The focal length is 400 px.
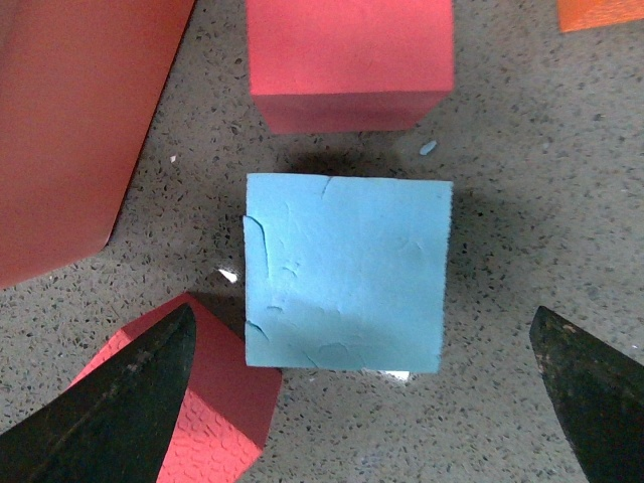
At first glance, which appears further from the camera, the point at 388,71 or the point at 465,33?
the point at 465,33

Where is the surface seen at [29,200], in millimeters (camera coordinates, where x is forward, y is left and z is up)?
(111, 82, 13)

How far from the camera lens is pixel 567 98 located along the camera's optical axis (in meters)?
0.173

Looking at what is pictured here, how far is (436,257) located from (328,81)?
59mm

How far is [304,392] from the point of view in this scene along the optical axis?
0.180 m

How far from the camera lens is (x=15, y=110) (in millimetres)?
92

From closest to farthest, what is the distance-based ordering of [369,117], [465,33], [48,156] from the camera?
1. [48,156]
2. [369,117]
3. [465,33]

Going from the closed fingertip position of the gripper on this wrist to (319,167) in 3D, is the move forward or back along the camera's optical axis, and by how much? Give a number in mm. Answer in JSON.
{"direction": "forward", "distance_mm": 71}

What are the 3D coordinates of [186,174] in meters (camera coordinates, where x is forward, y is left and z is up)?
(0.172, 0.058, 0.031)

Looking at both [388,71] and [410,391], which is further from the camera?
[410,391]

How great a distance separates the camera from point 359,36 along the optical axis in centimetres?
11.2

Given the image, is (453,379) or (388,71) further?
(453,379)

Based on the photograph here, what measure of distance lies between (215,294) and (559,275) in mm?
153

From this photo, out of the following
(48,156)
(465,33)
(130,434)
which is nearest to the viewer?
(130,434)

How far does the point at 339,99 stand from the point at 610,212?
5.44 inches

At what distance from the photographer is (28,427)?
0.060 m

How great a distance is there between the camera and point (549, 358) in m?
0.093

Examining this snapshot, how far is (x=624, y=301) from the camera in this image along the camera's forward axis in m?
0.179

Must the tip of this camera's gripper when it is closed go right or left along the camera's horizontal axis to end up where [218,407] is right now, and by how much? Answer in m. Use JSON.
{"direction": "left", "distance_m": 0.042}

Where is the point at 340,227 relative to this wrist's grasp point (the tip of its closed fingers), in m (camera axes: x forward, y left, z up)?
(0.015, 0.005, 0.024)

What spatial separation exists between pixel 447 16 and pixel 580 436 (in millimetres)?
110

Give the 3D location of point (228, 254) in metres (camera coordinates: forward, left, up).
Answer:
(0.174, 0.040, -0.003)

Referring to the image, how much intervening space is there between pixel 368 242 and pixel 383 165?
6.7 centimetres

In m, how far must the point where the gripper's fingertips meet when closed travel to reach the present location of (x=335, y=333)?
0.019

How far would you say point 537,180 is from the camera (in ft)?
0.574

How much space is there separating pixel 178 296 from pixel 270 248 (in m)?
0.067

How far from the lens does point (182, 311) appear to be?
0.092m
